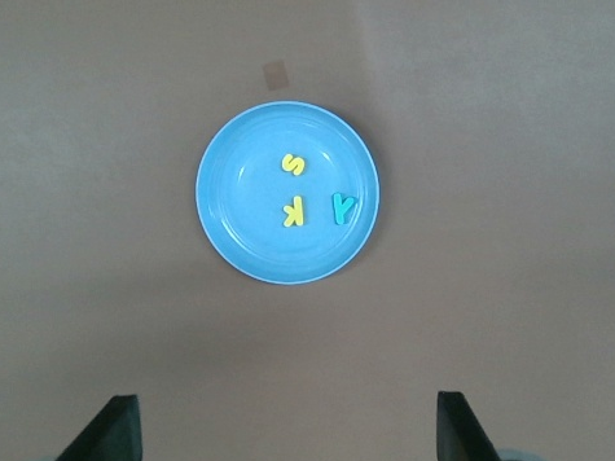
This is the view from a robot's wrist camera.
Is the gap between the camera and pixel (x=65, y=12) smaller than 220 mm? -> no
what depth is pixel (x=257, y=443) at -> Along the camera's viewing axis, pixel (x=257, y=443) is 610 mm out.
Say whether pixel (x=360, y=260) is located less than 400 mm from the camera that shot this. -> no
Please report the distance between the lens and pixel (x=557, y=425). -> The camera sees pixel (x=557, y=425) at a depth of 583 mm.
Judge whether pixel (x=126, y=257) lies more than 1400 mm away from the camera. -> no
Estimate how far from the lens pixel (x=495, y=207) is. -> The depth at pixel (x=495, y=207) is 552 mm.
